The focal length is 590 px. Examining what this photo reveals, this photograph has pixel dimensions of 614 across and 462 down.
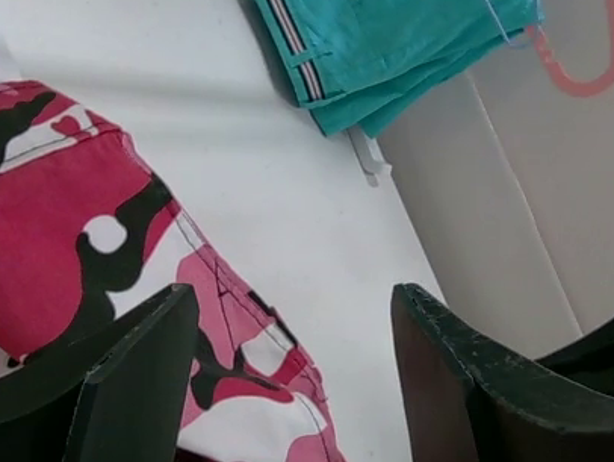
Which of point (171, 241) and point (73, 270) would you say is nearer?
point (73, 270)

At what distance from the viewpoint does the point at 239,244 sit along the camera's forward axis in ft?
1.73

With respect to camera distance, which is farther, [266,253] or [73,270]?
[266,253]

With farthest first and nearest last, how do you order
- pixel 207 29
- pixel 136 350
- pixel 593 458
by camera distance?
1. pixel 207 29
2. pixel 136 350
3. pixel 593 458

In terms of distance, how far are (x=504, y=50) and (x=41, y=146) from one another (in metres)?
0.66

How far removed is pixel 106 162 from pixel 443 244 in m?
0.63

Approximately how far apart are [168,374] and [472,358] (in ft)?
0.21

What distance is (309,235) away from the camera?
0.62m

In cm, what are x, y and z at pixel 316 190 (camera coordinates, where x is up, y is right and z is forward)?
(4.6, 1.1, 66.8)

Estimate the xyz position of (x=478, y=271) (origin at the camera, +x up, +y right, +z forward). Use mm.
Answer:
(-60, 250, 860)

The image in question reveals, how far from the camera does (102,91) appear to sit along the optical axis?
46.7 cm

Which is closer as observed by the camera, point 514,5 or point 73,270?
point 73,270

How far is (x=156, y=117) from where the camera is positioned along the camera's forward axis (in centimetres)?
50.5

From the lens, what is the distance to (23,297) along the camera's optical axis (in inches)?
10.93

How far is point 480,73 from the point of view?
2.685 feet

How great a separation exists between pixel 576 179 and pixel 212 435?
2.134 ft

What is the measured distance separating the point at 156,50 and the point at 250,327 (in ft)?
0.96

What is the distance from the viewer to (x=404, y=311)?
0.13m

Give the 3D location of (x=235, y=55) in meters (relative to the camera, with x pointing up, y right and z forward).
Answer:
(0.190, -0.078, 0.641)

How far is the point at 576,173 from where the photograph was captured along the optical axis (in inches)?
30.55

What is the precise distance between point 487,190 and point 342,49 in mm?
310

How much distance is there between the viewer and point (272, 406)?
327 millimetres

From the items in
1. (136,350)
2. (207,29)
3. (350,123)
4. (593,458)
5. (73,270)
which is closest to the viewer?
(593,458)
